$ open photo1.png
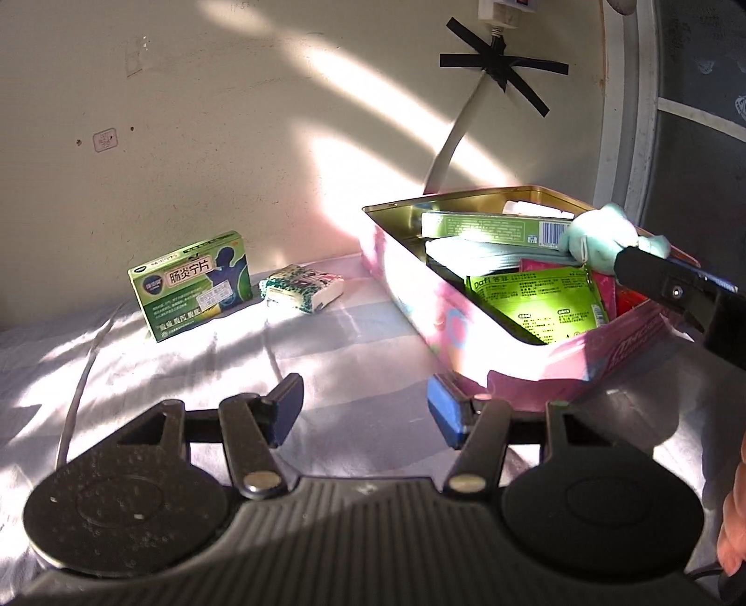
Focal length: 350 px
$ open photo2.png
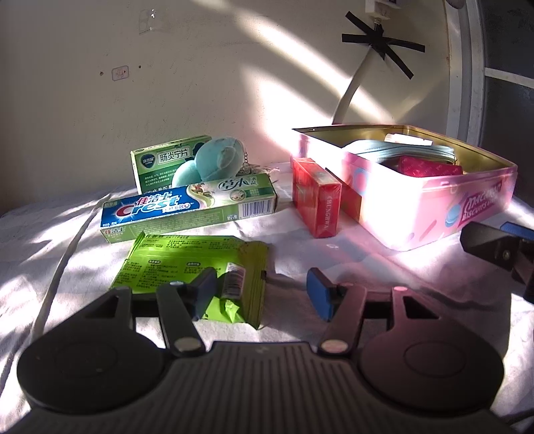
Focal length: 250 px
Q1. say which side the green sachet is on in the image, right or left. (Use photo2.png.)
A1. Left

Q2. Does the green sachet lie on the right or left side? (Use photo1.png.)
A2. Right

